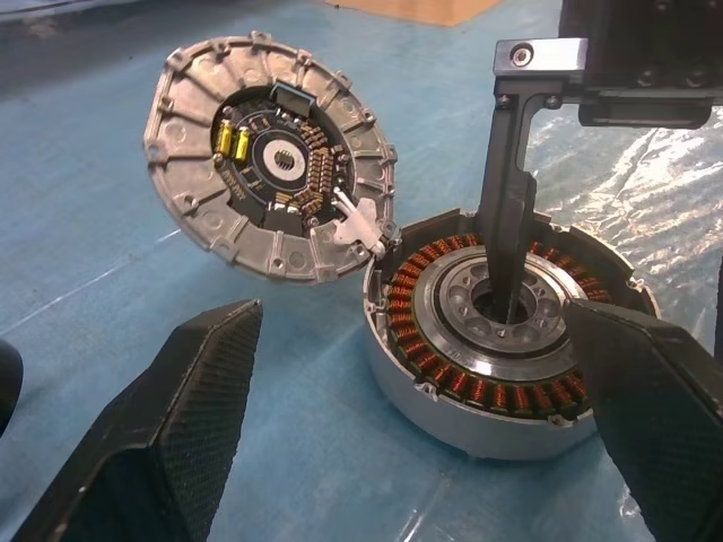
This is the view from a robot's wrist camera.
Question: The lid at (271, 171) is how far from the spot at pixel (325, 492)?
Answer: 10.9 cm

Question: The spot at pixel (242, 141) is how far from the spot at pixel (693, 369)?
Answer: 14.0 cm

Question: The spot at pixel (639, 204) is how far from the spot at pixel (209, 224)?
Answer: 21.9 cm

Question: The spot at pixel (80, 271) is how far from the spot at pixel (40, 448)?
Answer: 9.3 cm

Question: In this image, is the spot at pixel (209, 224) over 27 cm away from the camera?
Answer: no

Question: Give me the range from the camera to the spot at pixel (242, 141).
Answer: 15.4 cm

